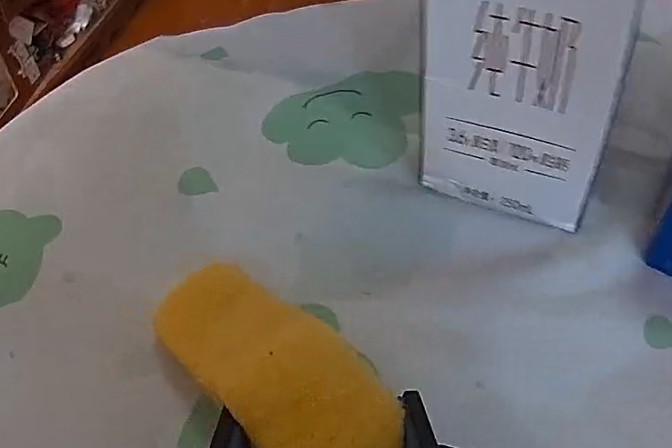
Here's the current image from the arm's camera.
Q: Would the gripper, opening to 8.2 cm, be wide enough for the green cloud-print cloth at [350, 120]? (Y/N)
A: Y
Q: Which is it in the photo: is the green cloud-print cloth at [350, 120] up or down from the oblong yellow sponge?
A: up
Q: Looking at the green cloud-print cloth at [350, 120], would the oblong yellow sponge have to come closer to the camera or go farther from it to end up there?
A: farther
